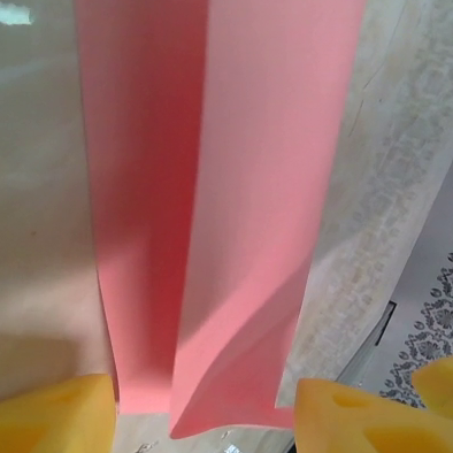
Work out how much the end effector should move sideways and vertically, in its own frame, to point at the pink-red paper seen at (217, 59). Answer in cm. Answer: Go 0.2 centimetres to the right and 6.4 centimetres up.
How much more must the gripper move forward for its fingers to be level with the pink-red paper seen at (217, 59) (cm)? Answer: 2.1 centimetres more.
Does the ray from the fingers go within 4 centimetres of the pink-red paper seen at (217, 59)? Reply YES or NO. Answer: NO
